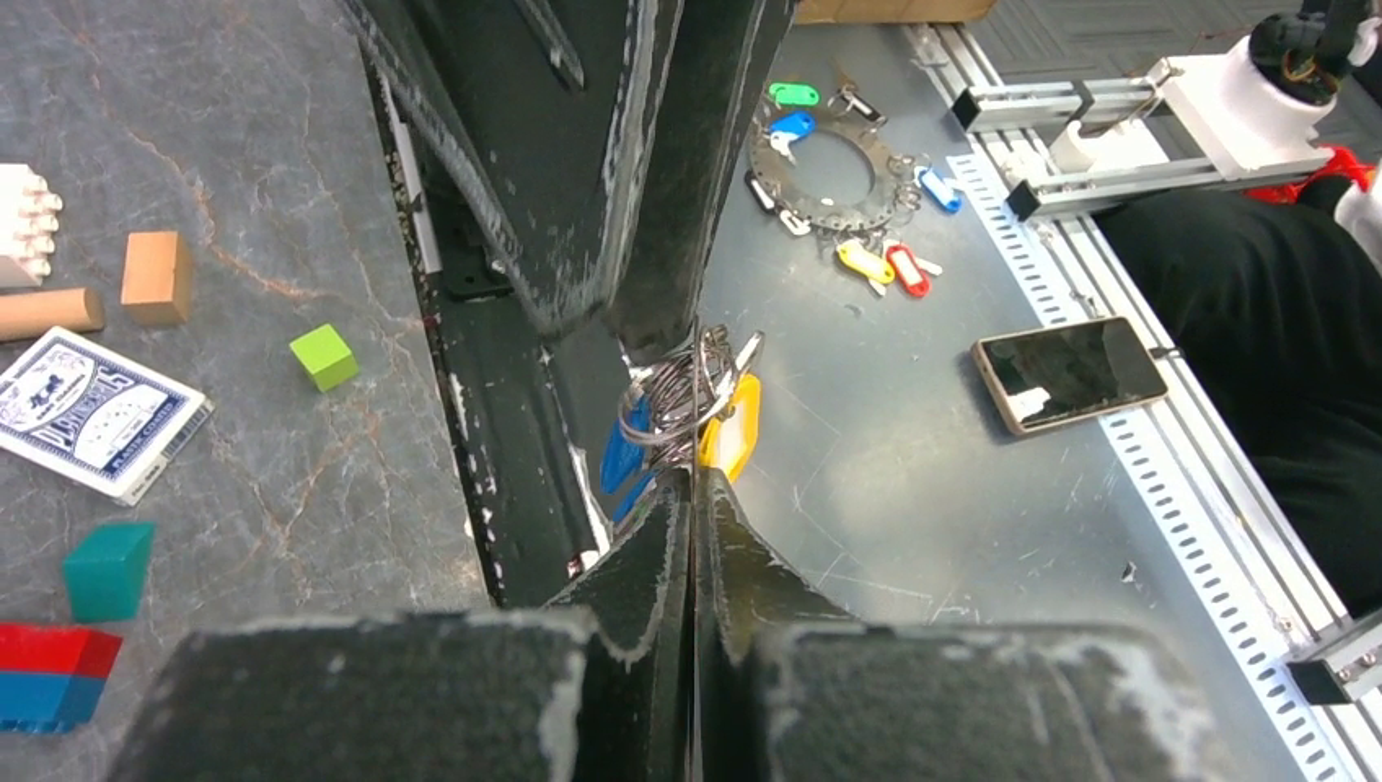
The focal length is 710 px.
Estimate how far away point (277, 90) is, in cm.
50.4
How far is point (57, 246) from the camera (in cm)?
41.7
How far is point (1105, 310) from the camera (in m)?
0.609
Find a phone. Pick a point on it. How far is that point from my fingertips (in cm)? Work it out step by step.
Where the fingertips would meet: pixel (692, 481), depth ≈ 14.9 cm
Phone: pixel (1068, 372), depth ≈ 54.9 cm
Ahead = object depth - fingertip depth = 54.9 - 14.9 = 40.0 cm
Right of the fingertips ≈ 28.9 cm
Down from the fingertips ≈ -3.5 cm
Total distance = √(ahead² + right² + down²) = √(40.0² + 28.9² + (-3.5)²) = 49.5 cm
